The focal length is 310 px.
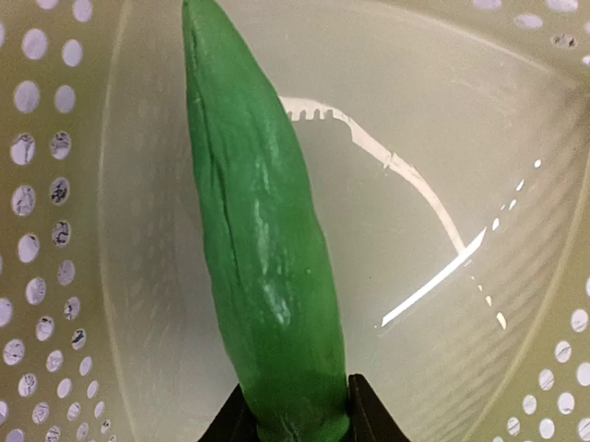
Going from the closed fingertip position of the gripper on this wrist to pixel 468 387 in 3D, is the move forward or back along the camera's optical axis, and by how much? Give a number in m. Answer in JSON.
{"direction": "forward", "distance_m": 0.024}

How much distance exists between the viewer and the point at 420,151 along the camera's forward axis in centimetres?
8.8

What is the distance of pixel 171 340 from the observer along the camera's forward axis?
0.113 metres

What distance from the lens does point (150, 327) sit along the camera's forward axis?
4.39 inches

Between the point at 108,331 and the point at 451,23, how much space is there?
0.578 ft

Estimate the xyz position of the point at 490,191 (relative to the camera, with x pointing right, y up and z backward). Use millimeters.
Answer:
(64, 12, -91)

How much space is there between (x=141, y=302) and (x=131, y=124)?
0.067 metres

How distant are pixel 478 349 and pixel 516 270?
0.124 ft

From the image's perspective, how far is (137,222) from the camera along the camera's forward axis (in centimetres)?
9.9

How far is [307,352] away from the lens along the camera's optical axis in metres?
0.061

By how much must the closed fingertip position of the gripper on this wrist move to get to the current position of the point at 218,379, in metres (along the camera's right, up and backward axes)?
(-0.035, -0.011, -0.024)

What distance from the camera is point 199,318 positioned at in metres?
0.109

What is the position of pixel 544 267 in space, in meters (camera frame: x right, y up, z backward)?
(0.099, -0.016, -0.099)

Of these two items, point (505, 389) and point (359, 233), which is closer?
point (359, 233)

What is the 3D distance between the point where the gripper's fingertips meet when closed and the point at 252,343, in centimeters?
4.6

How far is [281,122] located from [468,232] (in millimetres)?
75

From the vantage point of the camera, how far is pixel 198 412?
4.89 inches

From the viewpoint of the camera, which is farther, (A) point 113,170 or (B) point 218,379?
(B) point 218,379

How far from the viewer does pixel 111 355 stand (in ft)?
0.385

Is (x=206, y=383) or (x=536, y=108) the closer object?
(x=536, y=108)

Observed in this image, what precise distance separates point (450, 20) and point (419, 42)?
0.57 inches

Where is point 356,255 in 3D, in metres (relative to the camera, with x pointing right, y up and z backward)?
(0.018, -0.009, -0.098)

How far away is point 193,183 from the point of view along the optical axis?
9.5 cm

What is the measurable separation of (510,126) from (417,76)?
0.038 m

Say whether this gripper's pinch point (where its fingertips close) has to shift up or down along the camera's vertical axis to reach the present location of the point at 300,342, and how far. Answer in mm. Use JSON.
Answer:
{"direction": "up", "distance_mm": 30}
